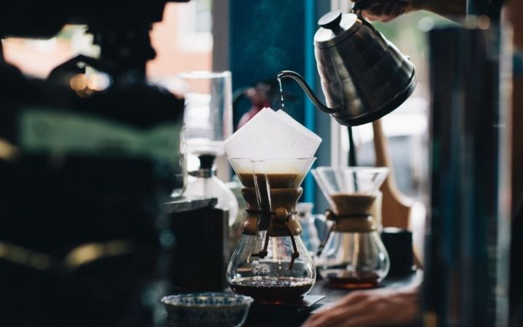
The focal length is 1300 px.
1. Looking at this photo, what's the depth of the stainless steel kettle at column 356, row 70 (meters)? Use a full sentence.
The stainless steel kettle at column 356, row 70 appears at a camera distance of 1.99 m.
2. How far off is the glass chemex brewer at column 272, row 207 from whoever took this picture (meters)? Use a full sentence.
In camera coordinates, the glass chemex brewer at column 272, row 207 has a depth of 1.90 m.
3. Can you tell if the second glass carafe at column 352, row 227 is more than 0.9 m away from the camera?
yes
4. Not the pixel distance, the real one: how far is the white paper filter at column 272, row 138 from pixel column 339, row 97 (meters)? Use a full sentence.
The segment joining the white paper filter at column 272, row 138 and pixel column 339, row 97 has a length of 0.15 m.
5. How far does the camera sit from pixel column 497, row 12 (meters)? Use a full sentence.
The camera is separated from pixel column 497, row 12 by 1.53 m.
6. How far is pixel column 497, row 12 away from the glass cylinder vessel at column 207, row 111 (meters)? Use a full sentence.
The actual distance between pixel column 497, row 12 and the glass cylinder vessel at column 207, row 111 is close to 0.90 m.
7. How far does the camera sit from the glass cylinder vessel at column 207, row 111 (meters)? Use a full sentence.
The camera sees the glass cylinder vessel at column 207, row 111 at a depth of 2.35 m.
